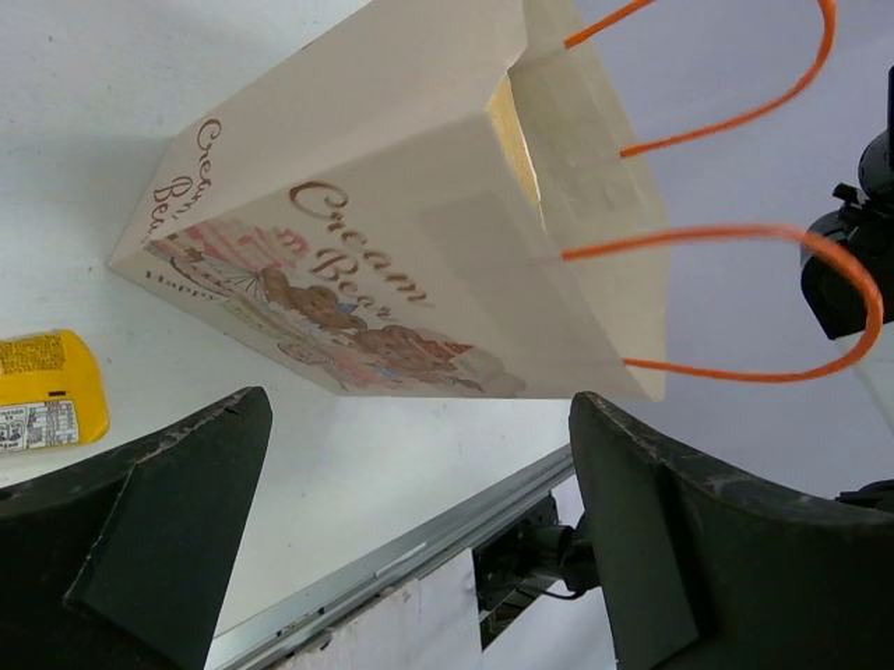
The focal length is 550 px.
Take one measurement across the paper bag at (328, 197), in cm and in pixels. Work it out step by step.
Real size ≈ 32.8 cm
Edge pixels: (145, 196), (660, 199)
Size in the image = sqrt((660 - 145)^2 + (199 - 196)^2) = 515 px
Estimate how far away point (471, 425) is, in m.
0.63
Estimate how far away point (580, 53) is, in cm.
30.1
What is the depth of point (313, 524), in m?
0.43
